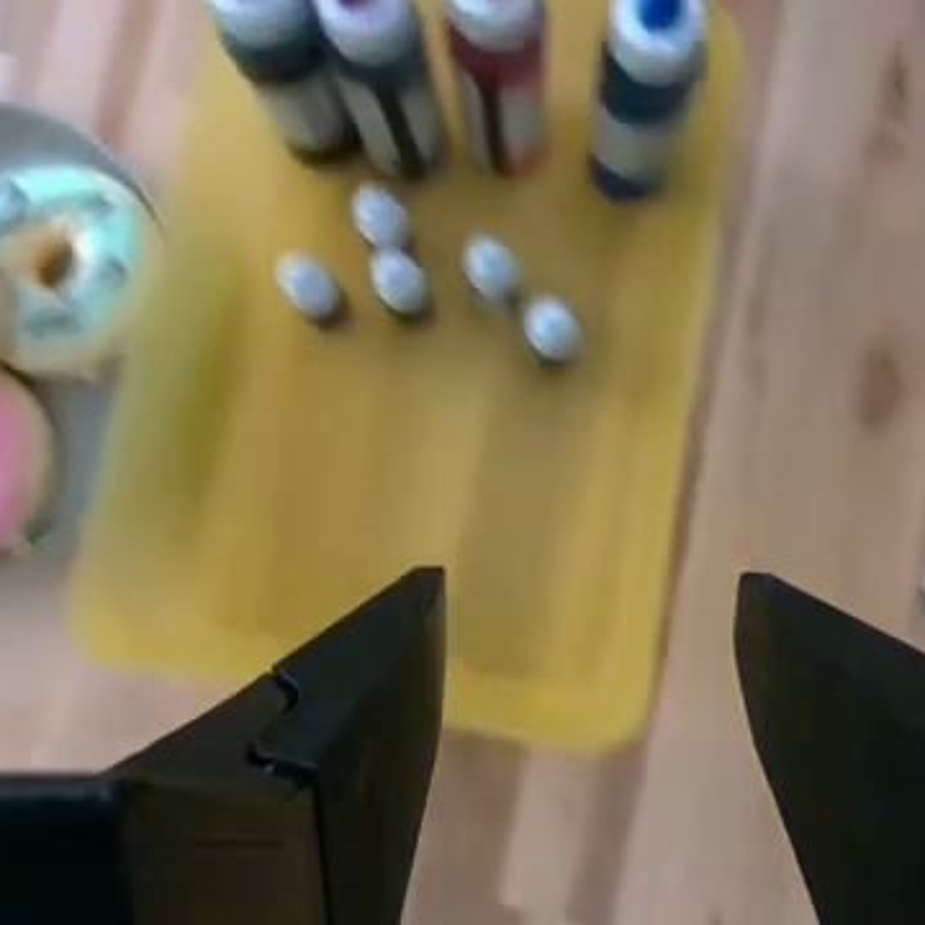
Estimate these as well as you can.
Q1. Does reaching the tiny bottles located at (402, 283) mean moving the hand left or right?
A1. Left.

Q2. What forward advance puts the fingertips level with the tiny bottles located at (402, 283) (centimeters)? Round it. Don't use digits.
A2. Twenty-one centimetres.

